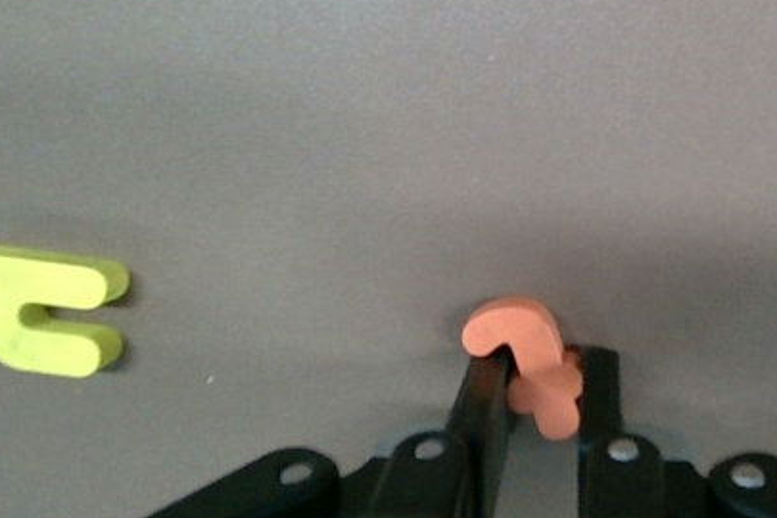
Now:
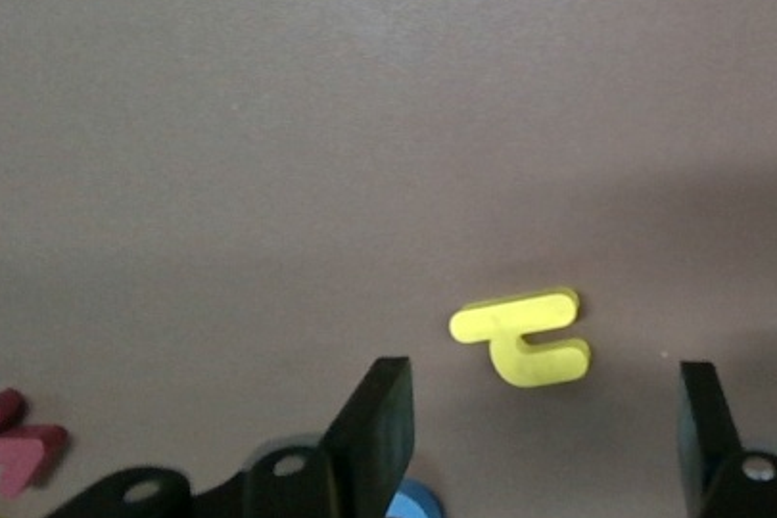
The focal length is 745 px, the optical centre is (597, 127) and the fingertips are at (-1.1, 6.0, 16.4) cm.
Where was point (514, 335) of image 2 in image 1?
[19, 300]
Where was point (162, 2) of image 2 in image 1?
out of view
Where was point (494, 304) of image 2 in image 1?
[15, 255]
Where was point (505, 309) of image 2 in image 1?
[22, 267]
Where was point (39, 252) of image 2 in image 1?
out of view
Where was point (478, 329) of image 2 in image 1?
out of view
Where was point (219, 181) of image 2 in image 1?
out of view
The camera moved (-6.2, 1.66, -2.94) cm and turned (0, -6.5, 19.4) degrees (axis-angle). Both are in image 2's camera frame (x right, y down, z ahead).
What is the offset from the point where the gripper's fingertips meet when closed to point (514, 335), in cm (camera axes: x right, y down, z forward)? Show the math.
Same point in image 1: (19, 300)
Lens distortion: small
With the camera's turn undone = (19, 300) rotated by (0, 6.5, -19.4) degrees = (224, 444)
Disparity in x = 224 - 514 = -290 px
Pixels from centre = 224 - 597 = -373 px
Depth = (focal length * move right - pixels from centre * move ahead) / disparity = (745 * (-6.2) - (-373) * (-2.94)) / (-290) = (-4619 - 1096.62) / (-290) = -5715.62 / (-290) = 19.7 cm
Right of the camera = (x - centre x) * depth / focal length = (514 - 597) * 19.7 / 745 = -2.2 cm
Down from the camera = (y - centre y) * depth / focal length = (335 - 127) * 19.7 / 745 = 5.5 cm
From the fingertips = (right, down, depth) - fingertips = (-2.2, 5.5, 19.7) - (-1.1, 6.0, 16.4) = (-1.1, -0.5, 3.3) cm
Is that point where the fingertips would close? no
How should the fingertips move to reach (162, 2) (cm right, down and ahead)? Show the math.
Same point in image 1: out of view, so can't triangulate
Depth: about 20.7 cm
Right of the camera = (x - centre x) * depth / focal length = (162 - 597) * 20.7 / 745 = -12.1 cm
Down from the camera = (y - centre y) * depth / focal length = (2 - 127) * 20.7 / 745 = -3.5 cm
From the fingertips = (right, down, depth) - fingertips = (-12.1, -3.5, 20.7) - (-1.1, 6.0, 16.4) = (-11.0, -9.5, 4.3) cm
Is that point where the fingertips would close? no
